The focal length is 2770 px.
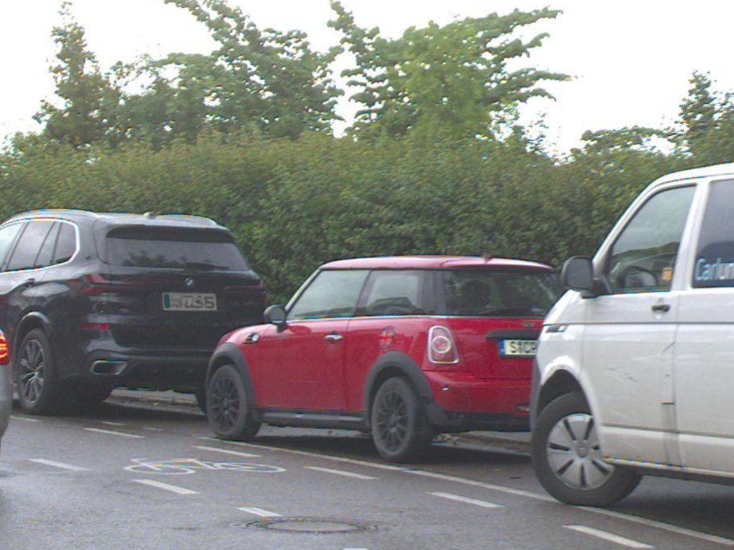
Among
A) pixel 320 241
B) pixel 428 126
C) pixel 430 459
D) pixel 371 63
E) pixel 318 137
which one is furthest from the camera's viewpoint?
pixel 371 63

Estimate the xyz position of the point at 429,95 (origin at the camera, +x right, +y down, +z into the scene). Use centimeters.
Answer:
(69, -195, 3035)

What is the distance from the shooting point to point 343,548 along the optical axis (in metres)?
13.9

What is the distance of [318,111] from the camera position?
35.6 metres

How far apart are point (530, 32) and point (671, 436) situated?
22.2 meters

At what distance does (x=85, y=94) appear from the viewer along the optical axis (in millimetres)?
37964

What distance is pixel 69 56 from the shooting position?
37220 mm

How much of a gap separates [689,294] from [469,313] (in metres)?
4.08

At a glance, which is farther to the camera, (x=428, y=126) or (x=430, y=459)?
(x=428, y=126)

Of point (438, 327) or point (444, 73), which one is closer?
point (438, 327)

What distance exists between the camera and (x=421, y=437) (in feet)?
61.9

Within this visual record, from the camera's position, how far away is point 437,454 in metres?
18.8

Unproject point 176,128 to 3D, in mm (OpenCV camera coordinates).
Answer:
(-2475, -1905, 36251)

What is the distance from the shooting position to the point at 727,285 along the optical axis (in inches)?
566

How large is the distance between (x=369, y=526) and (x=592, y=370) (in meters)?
1.69

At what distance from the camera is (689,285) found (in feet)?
48.5

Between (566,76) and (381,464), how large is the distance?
52.0 feet

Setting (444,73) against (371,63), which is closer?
(444,73)

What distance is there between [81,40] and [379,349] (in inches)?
711

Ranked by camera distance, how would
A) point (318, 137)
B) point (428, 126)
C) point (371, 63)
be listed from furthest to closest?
point (371, 63)
point (318, 137)
point (428, 126)

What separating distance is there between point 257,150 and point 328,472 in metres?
17.3

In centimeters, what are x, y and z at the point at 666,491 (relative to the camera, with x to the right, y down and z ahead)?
(166, 120, 1536)

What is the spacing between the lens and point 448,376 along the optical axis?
1864 centimetres
